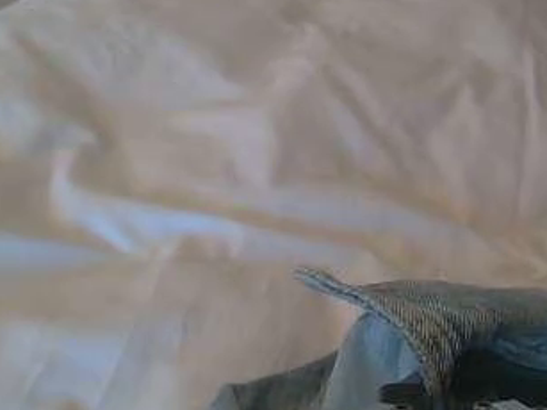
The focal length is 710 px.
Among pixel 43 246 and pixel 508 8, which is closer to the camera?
pixel 43 246

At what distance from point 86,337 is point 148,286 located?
46mm

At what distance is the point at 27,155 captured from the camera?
44.8 centimetres

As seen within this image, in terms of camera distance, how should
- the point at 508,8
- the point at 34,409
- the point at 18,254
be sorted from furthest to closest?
the point at 508,8, the point at 18,254, the point at 34,409

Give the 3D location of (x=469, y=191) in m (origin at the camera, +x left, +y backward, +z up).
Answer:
(-0.146, -0.511, 0.010)

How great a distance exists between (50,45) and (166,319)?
0.269m

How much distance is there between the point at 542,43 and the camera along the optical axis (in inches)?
28.95

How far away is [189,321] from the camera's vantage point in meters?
0.360

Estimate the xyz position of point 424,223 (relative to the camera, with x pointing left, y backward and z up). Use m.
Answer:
(-0.101, -0.459, -0.012)

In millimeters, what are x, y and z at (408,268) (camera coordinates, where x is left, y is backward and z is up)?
(-84, -428, -39)

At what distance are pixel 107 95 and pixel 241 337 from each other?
23.5 centimetres

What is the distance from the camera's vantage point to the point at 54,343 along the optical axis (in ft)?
1.106

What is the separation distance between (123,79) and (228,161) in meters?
0.115

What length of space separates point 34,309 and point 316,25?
0.416 m

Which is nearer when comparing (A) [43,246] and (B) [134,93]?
(A) [43,246]

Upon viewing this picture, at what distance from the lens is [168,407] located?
0.320 m

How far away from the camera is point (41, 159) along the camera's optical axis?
448mm

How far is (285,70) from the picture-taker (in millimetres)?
569

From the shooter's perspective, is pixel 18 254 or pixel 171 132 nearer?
pixel 18 254

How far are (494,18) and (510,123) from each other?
227 mm

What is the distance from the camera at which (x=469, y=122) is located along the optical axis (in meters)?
0.565

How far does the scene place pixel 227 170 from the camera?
46.6 centimetres

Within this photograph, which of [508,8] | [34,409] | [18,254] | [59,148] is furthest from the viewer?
[508,8]
